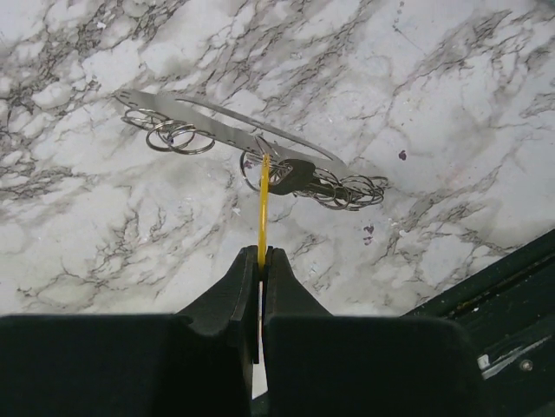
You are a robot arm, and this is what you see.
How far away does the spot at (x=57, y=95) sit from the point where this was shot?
33.3 centimeters.

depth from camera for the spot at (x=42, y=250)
34.2 centimeters.

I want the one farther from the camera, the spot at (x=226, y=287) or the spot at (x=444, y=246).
The spot at (x=444, y=246).

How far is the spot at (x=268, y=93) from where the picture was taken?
33.0 centimeters.

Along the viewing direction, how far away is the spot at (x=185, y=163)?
33.5 centimeters.

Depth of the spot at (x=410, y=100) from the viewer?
32.9 centimeters.

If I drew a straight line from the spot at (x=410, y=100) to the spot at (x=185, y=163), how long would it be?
22.9 centimeters.

